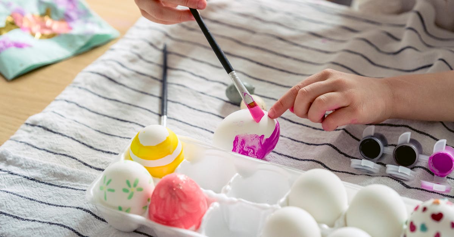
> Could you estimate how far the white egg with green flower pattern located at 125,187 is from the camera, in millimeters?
about 501 millimeters
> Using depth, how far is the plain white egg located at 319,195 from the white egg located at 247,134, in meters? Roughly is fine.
about 0.10 meters
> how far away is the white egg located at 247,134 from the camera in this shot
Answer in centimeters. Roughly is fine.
about 56 centimeters
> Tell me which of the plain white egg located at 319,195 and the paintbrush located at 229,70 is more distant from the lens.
the paintbrush
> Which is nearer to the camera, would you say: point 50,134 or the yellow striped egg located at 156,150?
the yellow striped egg located at 156,150
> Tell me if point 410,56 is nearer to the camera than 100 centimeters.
yes
